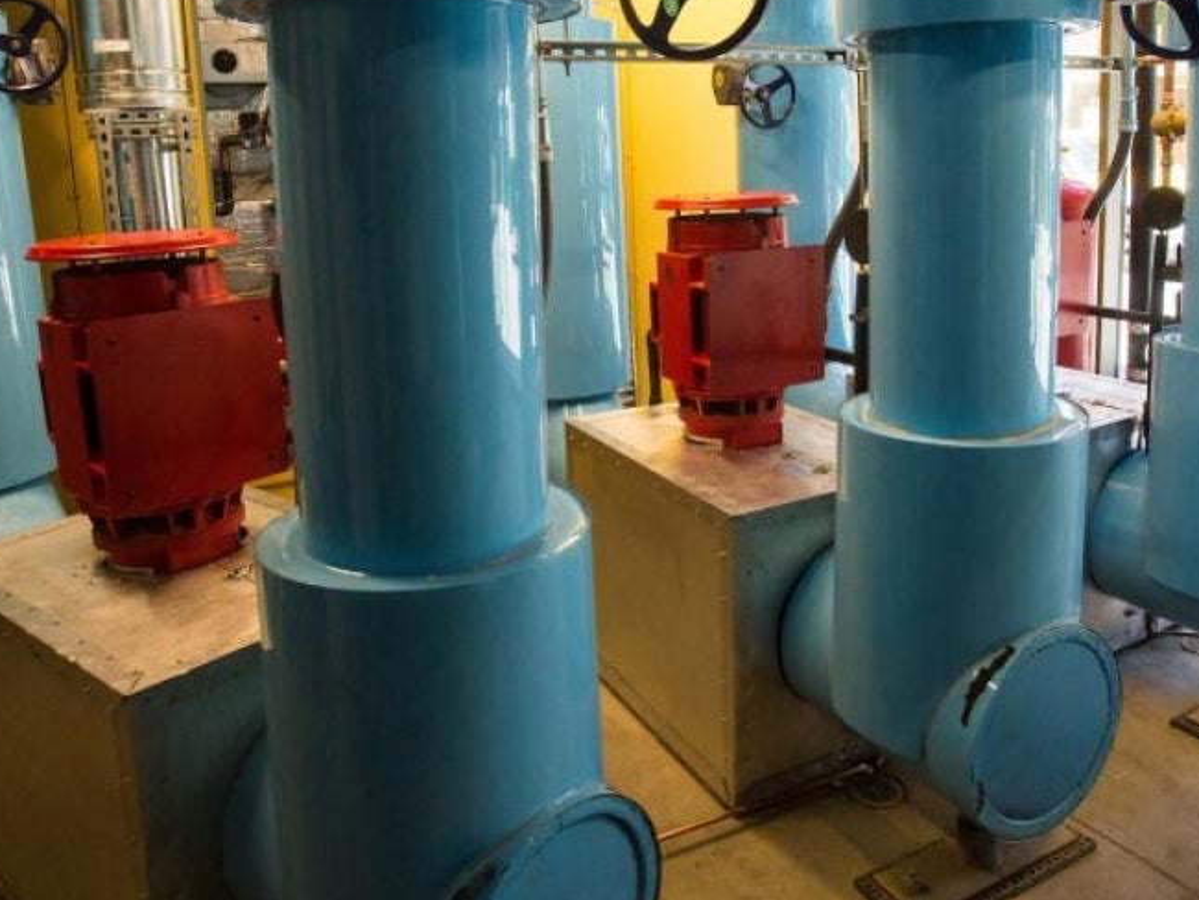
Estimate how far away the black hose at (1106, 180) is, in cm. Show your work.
Edge pixels: (1133, 128), (1090, 220)
Actual span ≈ 16.8 cm
Span in pixels = √((1133 − 1090)² + (220 − 128)²) = 102 px
Focal length ≈ 990 px
Distance = focal length × actual span ÷ span in pixels = 990 × 16.8 ÷ 102 = 163.1 cm
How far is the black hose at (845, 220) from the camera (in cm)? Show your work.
Edge pixels: (861, 158), (851, 259)
Actual span ≈ 21.8 cm
Span in pixels = √((861 − 851)² + (259 − 158)²) = 101 px
Distance = focal length × actual span ÷ span in pixels = 990 × 21.8 ÷ 101 = 213.7 cm
